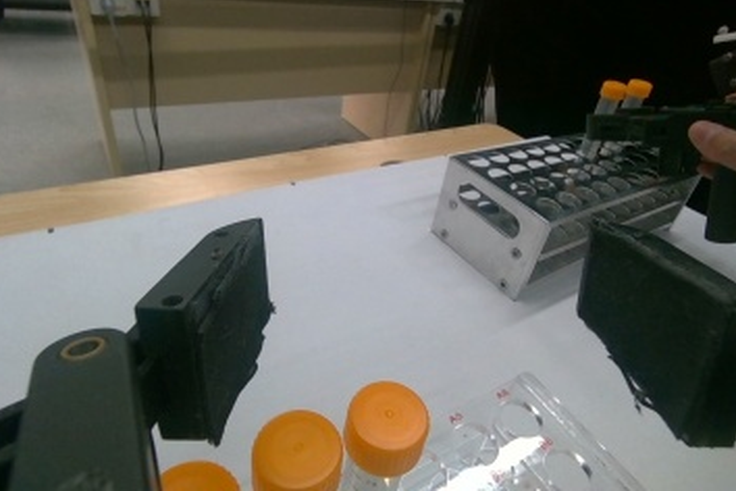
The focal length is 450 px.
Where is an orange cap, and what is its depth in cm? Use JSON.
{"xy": [389, 419], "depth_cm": 11.1}
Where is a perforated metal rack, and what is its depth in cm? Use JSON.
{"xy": [522, 194], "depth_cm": 33.3}
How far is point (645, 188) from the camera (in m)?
0.367
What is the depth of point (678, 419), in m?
0.077
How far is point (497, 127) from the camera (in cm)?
70.5
